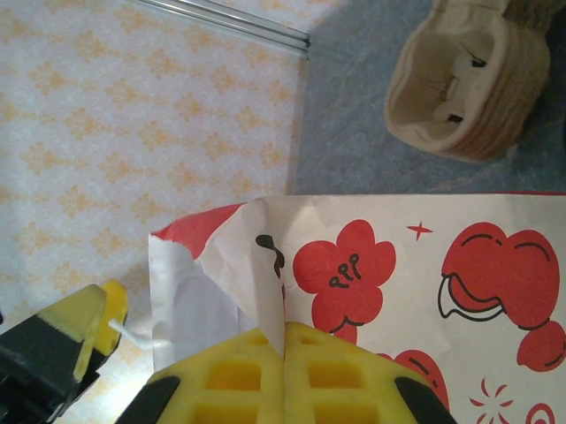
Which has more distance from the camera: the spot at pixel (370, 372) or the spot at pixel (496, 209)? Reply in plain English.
Comparing how far the spot at pixel (496, 209) and the spot at pixel (370, 372) are from the camera, the farther is the spot at pixel (496, 209).
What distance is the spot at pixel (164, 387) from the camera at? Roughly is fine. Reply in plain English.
The spot at pixel (164, 387) lies at roughly 60 millimeters from the camera.
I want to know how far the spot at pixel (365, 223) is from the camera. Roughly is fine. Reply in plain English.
The camera depth at the spot at pixel (365, 223) is 124 millimeters.
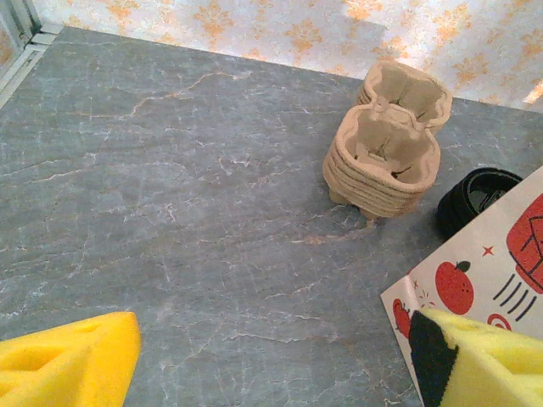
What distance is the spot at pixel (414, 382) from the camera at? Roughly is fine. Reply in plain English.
The spot at pixel (414, 382) lies at roughly 297 millimeters from the camera.
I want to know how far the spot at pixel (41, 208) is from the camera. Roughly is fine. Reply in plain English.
The camera depth at the spot at pixel (41, 208) is 333 millimeters.
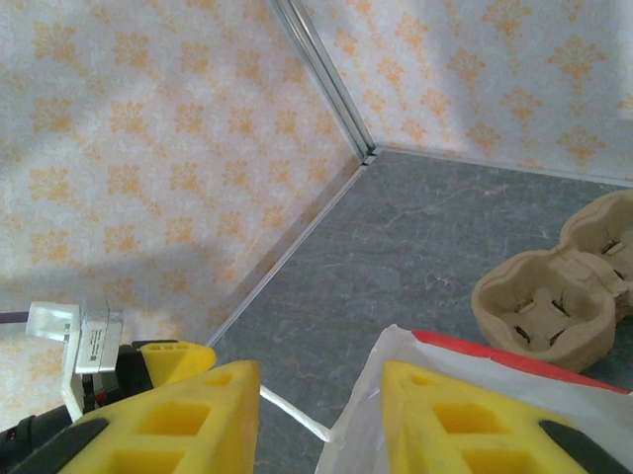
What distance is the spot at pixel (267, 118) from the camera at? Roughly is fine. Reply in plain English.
The spot at pixel (267, 118) lies at roughly 718 millimeters from the camera.
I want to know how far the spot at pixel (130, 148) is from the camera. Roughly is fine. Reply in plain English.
The camera depth at the spot at pixel (130, 148) is 589 millimeters.
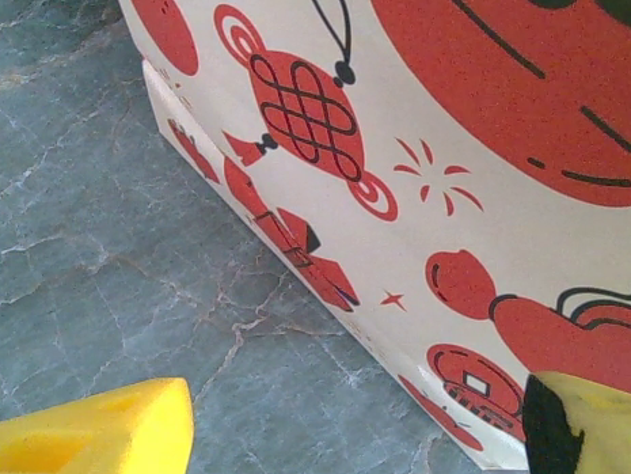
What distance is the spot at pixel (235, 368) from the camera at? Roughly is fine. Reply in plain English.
The spot at pixel (235, 368) lies at roughly 229 millimeters from the camera.
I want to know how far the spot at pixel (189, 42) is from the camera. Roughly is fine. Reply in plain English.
The camera depth at the spot at pixel (189, 42) is 147 millimeters.
